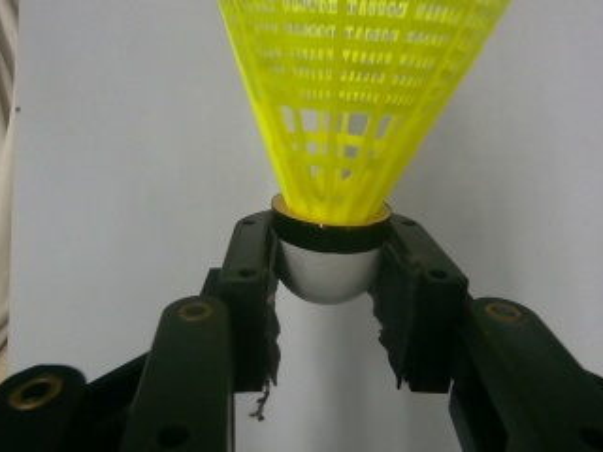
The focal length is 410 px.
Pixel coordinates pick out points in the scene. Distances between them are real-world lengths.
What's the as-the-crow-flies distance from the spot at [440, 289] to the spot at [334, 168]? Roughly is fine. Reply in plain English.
The estimated distance from the spot at [334, 168] to the spot at [440, 289] is 3 centimeters.
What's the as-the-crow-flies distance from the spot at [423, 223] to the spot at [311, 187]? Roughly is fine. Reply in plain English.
The estimated distance from the spot at [311, 187] to the spot at [423, 223] is 13 centimeters.
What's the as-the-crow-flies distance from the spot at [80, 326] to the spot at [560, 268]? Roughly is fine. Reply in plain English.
The estimated distance from the spot at [560, 268] to the spot at [80, 326] is 21 centimeters.
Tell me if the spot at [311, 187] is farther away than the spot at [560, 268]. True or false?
False.
